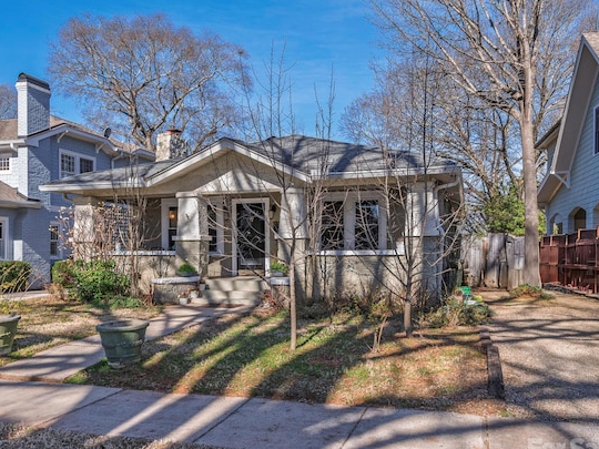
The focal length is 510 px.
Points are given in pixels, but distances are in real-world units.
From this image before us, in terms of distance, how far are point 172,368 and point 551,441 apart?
13.4 ft

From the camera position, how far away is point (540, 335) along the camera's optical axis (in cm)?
771

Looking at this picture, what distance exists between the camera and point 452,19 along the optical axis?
14.0 m

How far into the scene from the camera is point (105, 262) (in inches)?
475

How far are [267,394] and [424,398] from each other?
1.55 m

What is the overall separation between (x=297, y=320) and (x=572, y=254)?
9.26m

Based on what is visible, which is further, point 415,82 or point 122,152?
point 122,152

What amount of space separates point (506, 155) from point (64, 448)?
89.2ft

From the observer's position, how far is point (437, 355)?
6285 millimetres

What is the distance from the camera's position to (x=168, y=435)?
4.09m

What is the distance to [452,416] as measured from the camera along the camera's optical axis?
4418 mm

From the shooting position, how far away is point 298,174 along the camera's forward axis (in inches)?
385

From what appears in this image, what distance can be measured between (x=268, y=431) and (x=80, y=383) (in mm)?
2700

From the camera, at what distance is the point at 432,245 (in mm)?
10507

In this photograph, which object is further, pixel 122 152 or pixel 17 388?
pixel 122 152

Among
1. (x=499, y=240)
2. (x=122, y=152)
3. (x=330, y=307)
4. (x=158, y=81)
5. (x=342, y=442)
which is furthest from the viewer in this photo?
(x=158, y=81)

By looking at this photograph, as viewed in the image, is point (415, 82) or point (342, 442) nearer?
point (342, 442)

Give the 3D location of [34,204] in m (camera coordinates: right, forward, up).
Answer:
(-9.75, 18.43, 0.73)

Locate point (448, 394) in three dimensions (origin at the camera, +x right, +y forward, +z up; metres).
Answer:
(1.47, 4.97, -1.67)

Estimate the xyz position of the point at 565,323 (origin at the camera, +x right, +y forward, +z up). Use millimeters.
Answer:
(4520, 8682, -1684)

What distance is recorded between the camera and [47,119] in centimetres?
1969

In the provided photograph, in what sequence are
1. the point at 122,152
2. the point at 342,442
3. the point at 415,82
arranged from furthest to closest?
the point at 122,152, the point at 415,82, the point at 342,442

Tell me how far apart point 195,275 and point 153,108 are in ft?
69.6
